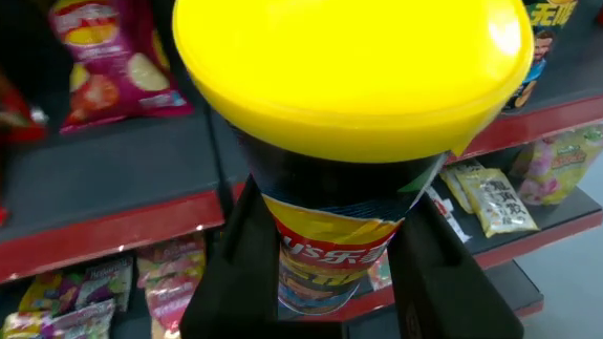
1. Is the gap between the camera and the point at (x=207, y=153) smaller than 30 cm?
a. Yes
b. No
b. No
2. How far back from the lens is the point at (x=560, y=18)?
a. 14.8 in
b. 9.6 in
a. 14.8 in
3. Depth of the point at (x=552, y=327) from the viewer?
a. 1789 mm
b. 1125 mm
b. 1125 mm
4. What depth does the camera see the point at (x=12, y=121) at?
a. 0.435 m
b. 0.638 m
a. 0.435 m
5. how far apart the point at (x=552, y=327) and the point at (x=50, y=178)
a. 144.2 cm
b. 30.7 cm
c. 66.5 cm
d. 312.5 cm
a. 144.2 cm
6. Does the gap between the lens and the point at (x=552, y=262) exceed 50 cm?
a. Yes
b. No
a. Yes
